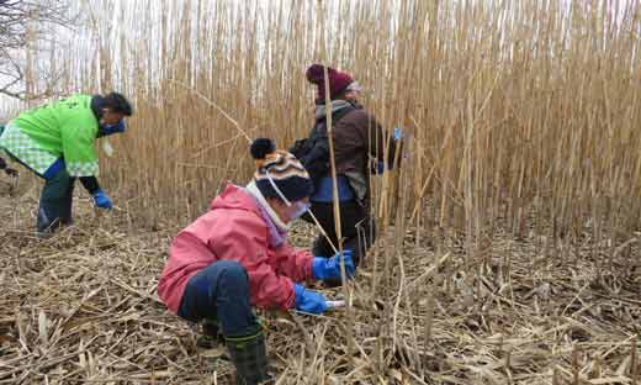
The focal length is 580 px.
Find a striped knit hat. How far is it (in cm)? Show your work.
Position in the image: (279, 172)
Edge pixels: (252, 143), (305, 196)
Apparent size = √((305 − 252)² + (196 − 143)²) = 75 px
Actual size ≈ 31.3 cm
Distance = focal length × actual size ÷ apparent size = 580 × 31.3 ÷ 75 = 242.1 cm
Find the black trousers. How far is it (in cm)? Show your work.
Position in the image: (349, 228)
Edge pixels: (305, 217), (375, 238)
Apparent size = √((375 − 305)² + (238 − 217)²) = 73 px
Actual size ≈ 41.6 cm
Distance = focal length × actual size ÷ apparent size = 580 × 41.6 ÷ 73 = 330.5 cm
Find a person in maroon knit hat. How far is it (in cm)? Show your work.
Position in the image: (349, 161)
Edge pixels: (339, 72), (339, 281)
Apparent size = 281 − 72 = 209 px
Actual size ≈ 116.2 cm
Distance = focal length × actual size ÷ apparent size = 580 × 116.2 ÷ 209 = 322.5 cm
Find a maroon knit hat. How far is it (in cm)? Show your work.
Position in the image: (333, 77)
Edge pixels: (307, 73), (347, 86)
Apparent size = √((347 − 307)² + (86 − 73)²) = 42 px
Actual size ≈ 23.1 cm
Distance = focal length × actual size ÷ apparent size = 580 × 23.1 ÷ 42 = 319.0 cm
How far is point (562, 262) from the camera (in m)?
3.13
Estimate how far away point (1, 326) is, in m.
2.70
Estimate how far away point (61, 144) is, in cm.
407.8
